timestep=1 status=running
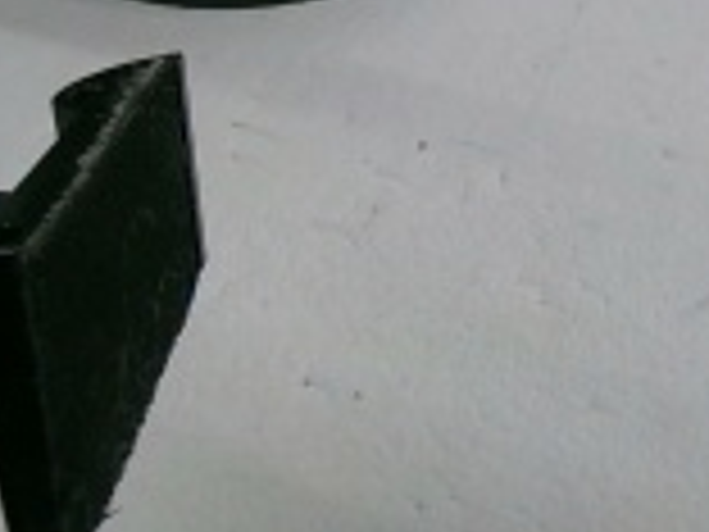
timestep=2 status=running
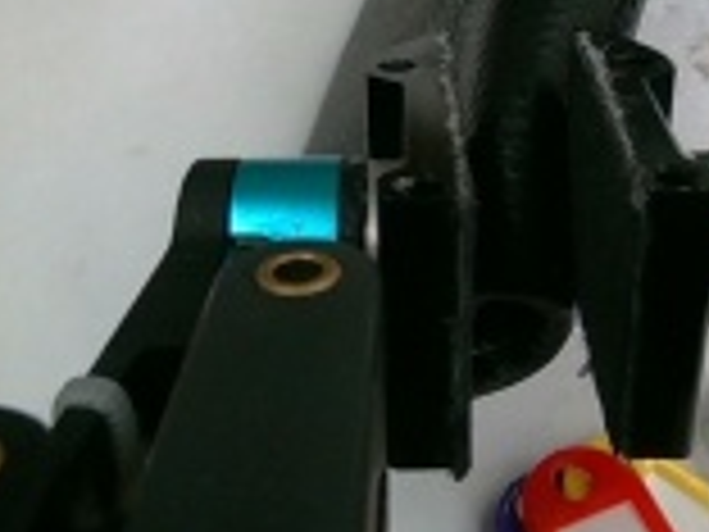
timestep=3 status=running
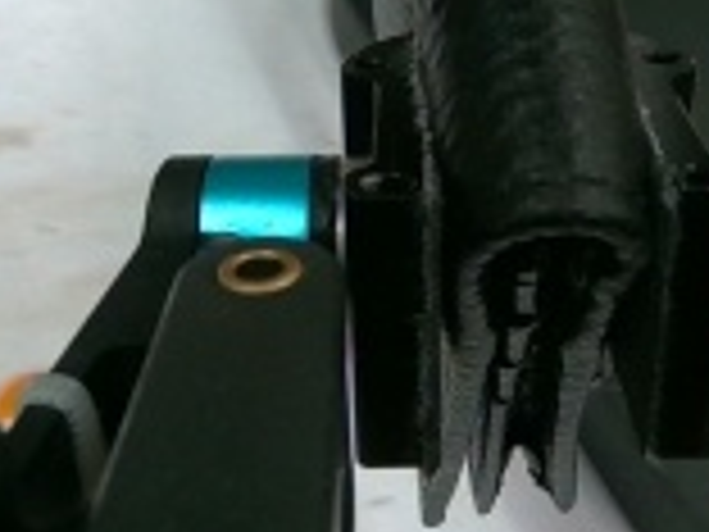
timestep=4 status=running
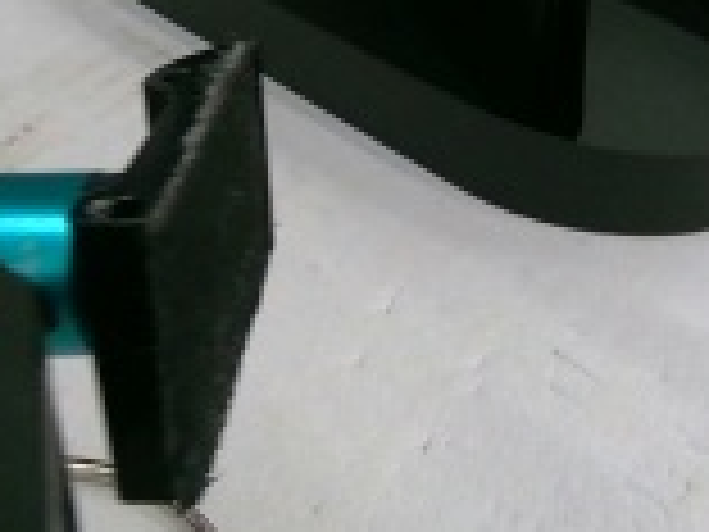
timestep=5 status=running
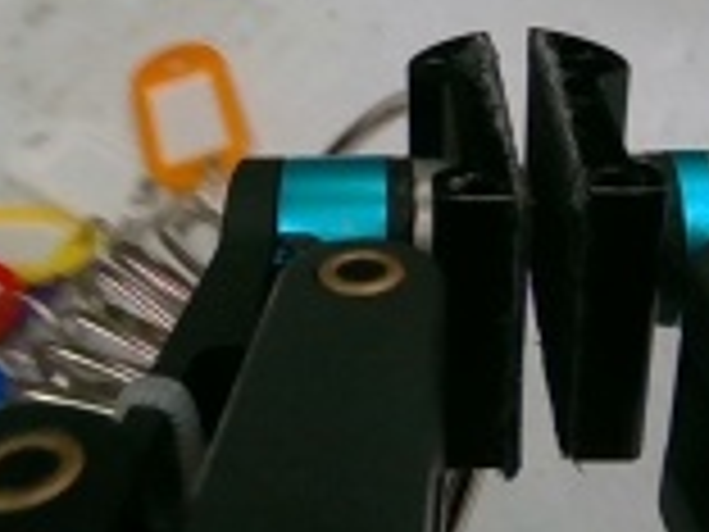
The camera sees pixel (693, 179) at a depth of 8.8 centimetres.
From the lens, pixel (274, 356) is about 6.9 centimetres away.
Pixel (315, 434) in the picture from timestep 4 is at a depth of 22.4 centimetres.
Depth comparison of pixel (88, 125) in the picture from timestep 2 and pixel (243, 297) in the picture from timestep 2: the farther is pixel (88, 125) in the picture from timestep 2.
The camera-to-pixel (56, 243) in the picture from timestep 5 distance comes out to 20.5 centimetres.
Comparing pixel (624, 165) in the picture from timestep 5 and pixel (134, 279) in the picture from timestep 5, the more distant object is pixel (134, 279) in the picture from timestep 5.
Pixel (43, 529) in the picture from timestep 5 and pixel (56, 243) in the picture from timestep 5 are 15.4 centimetres apart.
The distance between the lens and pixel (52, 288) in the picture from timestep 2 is 19.7 centimetres.
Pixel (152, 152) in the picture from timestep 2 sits 21.1 centimetres from the camera.
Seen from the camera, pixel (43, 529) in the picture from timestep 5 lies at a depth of 5.8 centimetres.
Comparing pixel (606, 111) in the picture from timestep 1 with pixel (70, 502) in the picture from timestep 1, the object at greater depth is pixel (606, 111) in the picture from timestep 1.
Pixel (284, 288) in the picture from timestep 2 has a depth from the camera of 7.6 centimetres.
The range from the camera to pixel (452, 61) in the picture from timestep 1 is 24.2 centimetres.
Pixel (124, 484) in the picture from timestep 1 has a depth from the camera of 17.8 centimetres.
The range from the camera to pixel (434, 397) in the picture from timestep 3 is 9.9 centimetres.
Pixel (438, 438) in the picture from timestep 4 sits 22.3 centimetres from the camera.
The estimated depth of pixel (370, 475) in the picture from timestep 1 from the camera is 17.4 centimetres.
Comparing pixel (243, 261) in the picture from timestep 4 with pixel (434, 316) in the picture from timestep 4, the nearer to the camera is pixel (243, 261) in the picture from timestep 4.
